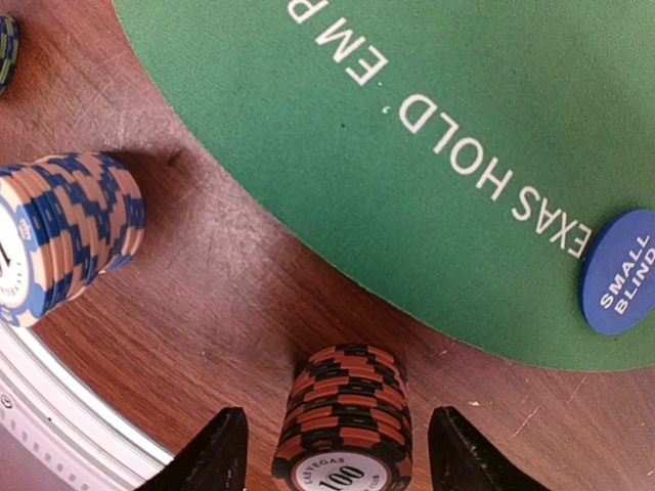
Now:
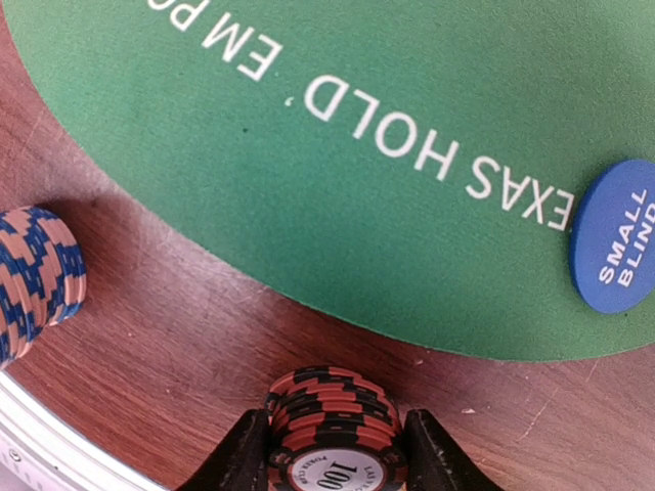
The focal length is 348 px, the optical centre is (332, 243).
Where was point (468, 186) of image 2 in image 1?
[513, 208]
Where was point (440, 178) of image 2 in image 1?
[494, 198]
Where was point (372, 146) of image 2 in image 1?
[446, 162]
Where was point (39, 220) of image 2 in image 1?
[110, 168]
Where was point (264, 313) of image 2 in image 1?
[321, 289]
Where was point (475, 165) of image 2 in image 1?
[522, 192]
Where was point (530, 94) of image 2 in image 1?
[573, 143]
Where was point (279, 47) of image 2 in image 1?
[385, 61]
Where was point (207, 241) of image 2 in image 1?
[285, 217]
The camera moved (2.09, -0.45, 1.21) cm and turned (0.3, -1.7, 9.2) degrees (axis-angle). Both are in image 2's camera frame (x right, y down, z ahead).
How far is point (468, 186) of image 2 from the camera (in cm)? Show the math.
Match in image 1: (513, 208)
Lens distortion: too large to triangulate
Depth by eye ≈ 8.0 cm
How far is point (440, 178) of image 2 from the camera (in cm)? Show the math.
Match in image 1: (494, 198)
Lens distortion: too large to triangulate
Depth by eye ≈ 7.9 cm
